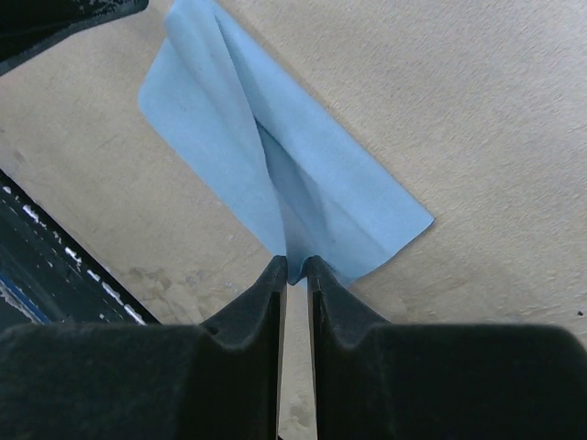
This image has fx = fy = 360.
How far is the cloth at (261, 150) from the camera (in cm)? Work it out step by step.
Actual span ≈ 13.9 cm
Endpoints: (160, 50), (378, 266)
Span in pixels = sqrt((378 - 160)^2 + (266 - 50)^2) = 307 px
Depth = focal length * actual span / span in pixels = 360 * 13.9 / 307 = 16.3 cm
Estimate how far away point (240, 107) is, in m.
0.155
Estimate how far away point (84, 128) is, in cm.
19.2
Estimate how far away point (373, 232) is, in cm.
15.0
